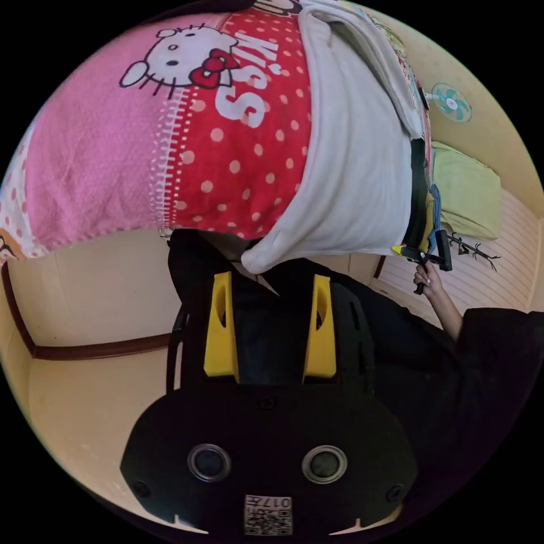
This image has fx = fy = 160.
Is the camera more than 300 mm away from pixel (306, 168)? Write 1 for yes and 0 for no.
0
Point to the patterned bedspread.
(187, 147)
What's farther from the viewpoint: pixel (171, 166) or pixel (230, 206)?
pixel (230, 206)
